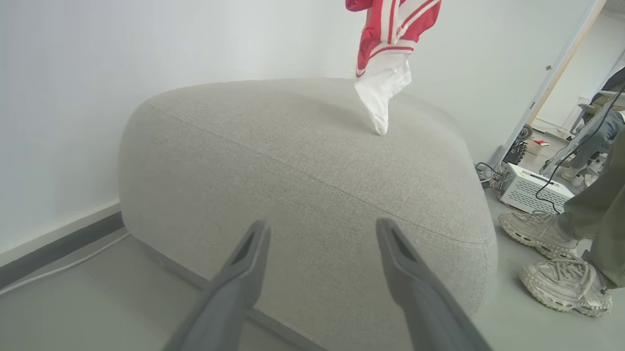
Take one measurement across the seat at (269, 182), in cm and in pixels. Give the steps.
Real size ≈ 51.8 cm
Opposite edges: (129, 120), (495, 283)
Size in the image = √((495 - 129)² + (283 - 120)²) = 401 px
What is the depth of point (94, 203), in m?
0.521
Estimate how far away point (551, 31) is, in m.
1.149
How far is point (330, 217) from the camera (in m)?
0.294
